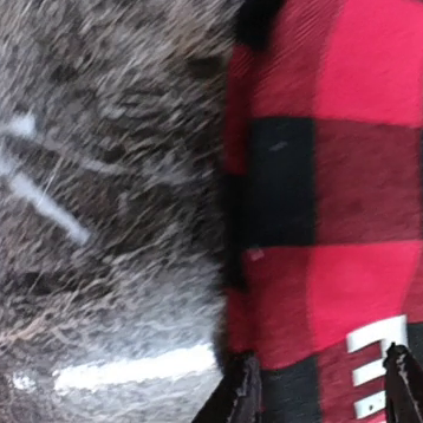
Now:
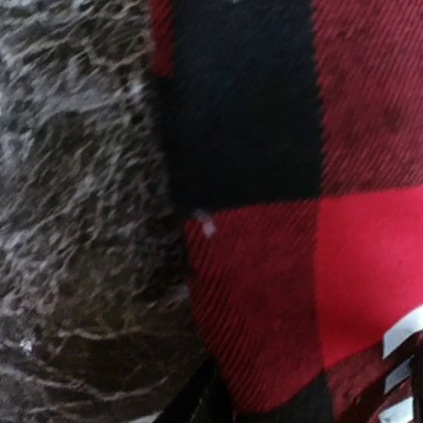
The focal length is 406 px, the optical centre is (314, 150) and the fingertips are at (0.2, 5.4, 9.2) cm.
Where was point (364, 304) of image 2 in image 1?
[339, 313]
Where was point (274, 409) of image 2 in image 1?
[282, 368]
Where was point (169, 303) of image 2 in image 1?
[213, 308]
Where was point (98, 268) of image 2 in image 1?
[172, 281]
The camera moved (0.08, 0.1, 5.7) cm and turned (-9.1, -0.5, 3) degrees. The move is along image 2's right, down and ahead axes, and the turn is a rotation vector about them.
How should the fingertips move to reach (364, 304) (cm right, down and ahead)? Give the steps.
In image 1: (339, 313)
Lens distortion: too large to triangulate
Depth by eye ≈ 7.7 cm
Right of the camera ≈ 1.0 cm
Down from the camera ≈ 3.1 cm
From the fingertips = (right, down, depth) - fingertips = (1.0, 3.1, 7.7) - (0.2, 5.4, 9.2) = (0.8, -2.3, -1.5) cm
Between the fingers? no
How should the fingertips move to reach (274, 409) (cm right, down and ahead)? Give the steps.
In image 1: (282, 368)
Lens distortion: large, but it mostly cancels out here
With the camera's turn undone = (282, 368) rotated by (9.1, 0.5, -3) degrees = (297, 292)
Disparity in y = 292 - 409 = -117 px
Pixels from centre = 292 - 150 = 142 px
Depth = (focal length * move down - pixels from centre * move ahead) / disparity = (406 * 0.1 - 142 * 5.7) / (-117) = (40.6 - 809.4) / (-117) = -768.8 / (-117) = 6.6 cm
Right of the camera ≈ -0.8 cm
Down from the camera ≈ 4.9 cm
From the fingertips = (right, down, depth) - fingertips = (-0.8, 4.9, 6.6) - (0.2, 5.4, 9.2) = (-1.0, -0.5, -2.6) cm
Between the fingers? maybe
